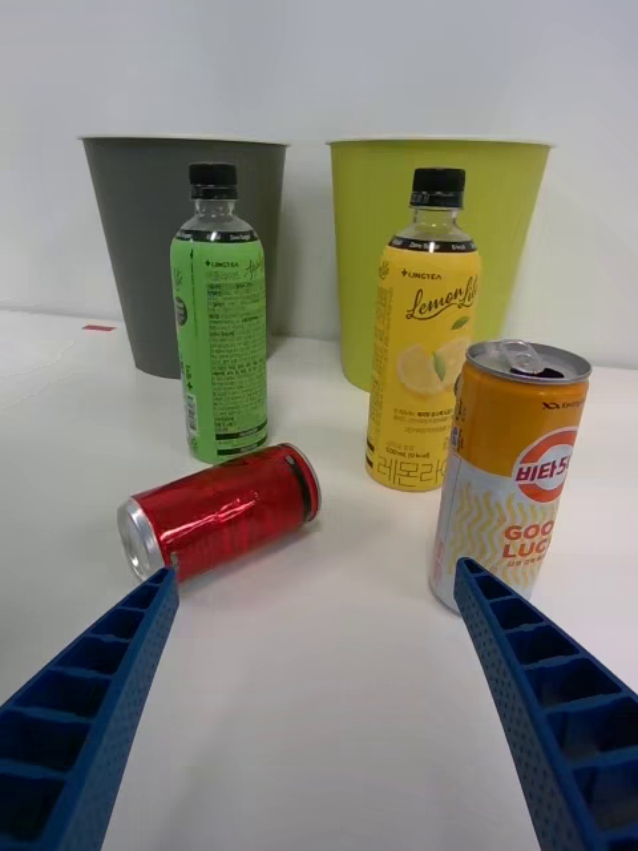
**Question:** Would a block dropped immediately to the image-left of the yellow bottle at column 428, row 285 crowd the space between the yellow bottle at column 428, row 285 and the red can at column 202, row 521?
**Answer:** yes

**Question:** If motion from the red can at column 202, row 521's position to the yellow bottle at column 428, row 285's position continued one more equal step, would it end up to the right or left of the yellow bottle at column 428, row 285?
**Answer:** right

